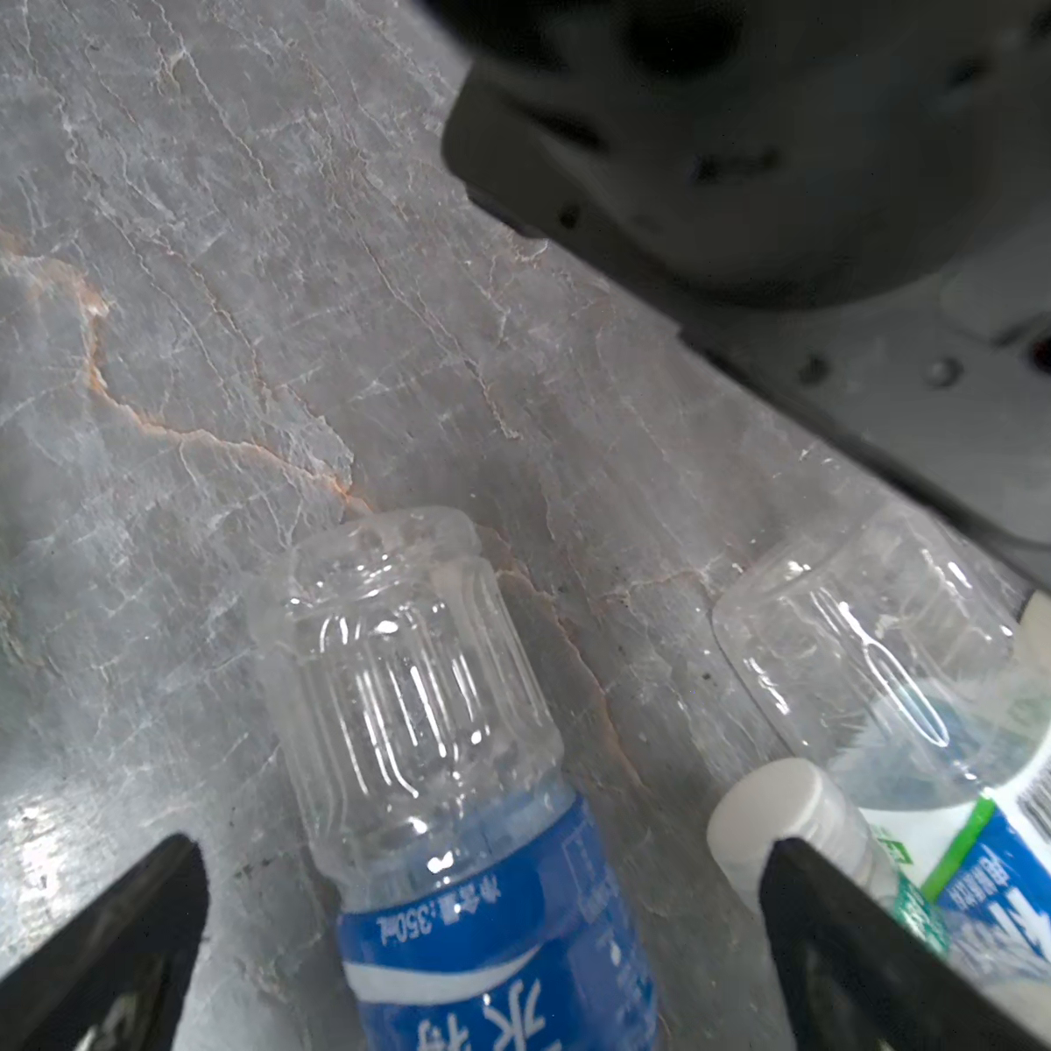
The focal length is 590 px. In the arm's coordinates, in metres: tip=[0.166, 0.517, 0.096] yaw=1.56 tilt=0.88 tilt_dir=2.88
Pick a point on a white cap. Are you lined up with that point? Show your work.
White cap: pixel (785, 800)
Where the gripper would land if lowered vertically: (445, 842)
Error right in the image ≈ 0.099 m
Error up in the image ≈ 0.004 m
Image right, in the arm's axes = (cos(yaw), sin(yaw)) = (cos(1.56), sin(1.56)) = (0.011, 1.000)
Image up, in the arm's axes = (-sin(yaw), cos(yaw)) = (-1.000, 0.011)
Move = error right · image right + error up · image up = 0.099 · (0.011, 1.000) + 0.004 · (-1.000, 0.011) = (-0.003, 0.099) m
New position = tip + move = (0.166, 0.517) + (-0.003, 0.099) = (0.163, 0.616) m
Distance to move = √((-0.003)² + 0.099²) = 0.099 m
Lined up (within 0.02 m)? 0.099 ≥ 0.02, so no
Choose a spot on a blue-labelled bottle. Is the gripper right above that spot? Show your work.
Blue-labelled bottle: pixel (487, 935)
Where the gripper would land if lowered vertically: (445, 842)
Error right in the image ≈ 0.007 m
Error up in the image ≈ -0.015 m
Image right, in the arm's axes = (cos(yaw), sin(yaw)) = (cos(1.56), sin(1.56)) = (0.011, 1.000)
Image up, in the arm's axes = (-sin(yaw), cos(yaw)) = (-1.000, 0.011)
Move = error right · image right + error up · image up = 0.007 · (0.011, 1.000) + (-0.015) · (-1.000, 0.011) = (0.015, 0.007) m
New position = tip + move = (0.166, 0.517) + (0.015, 0.007) = (0.181, 0.524) m
Distance to move = √(0.015² + 0.007²) = 0.017 m
Lined up (within 0.02 m)? 0.017 < 0.02, so yes
